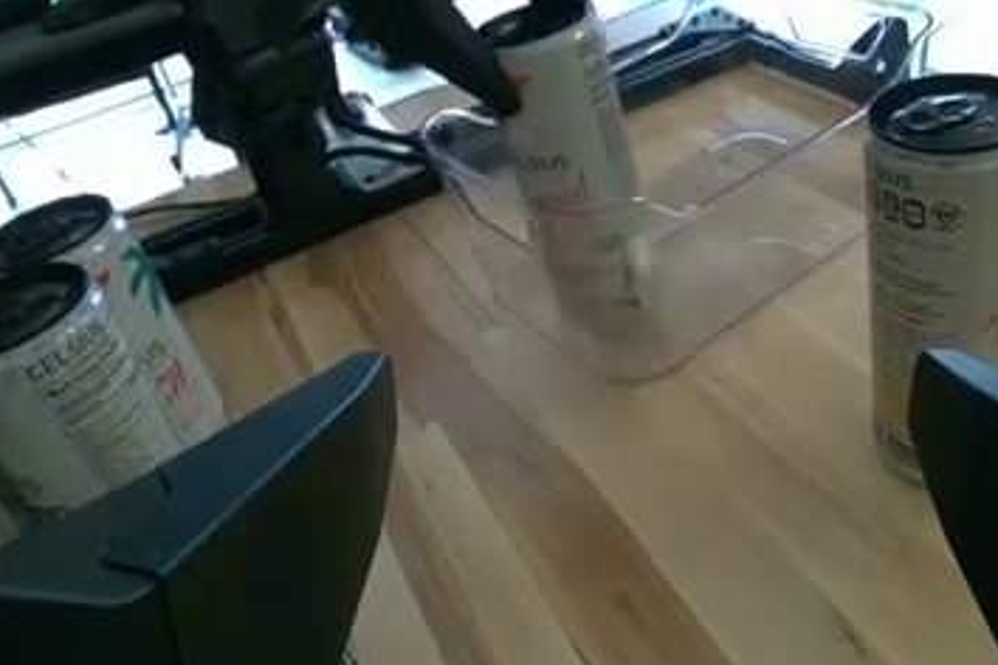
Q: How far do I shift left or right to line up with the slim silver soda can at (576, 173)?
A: left by 13 millimetres
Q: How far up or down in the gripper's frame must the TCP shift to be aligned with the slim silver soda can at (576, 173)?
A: down by 65 millimetres
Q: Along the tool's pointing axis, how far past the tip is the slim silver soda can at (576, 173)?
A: 300 millimetres
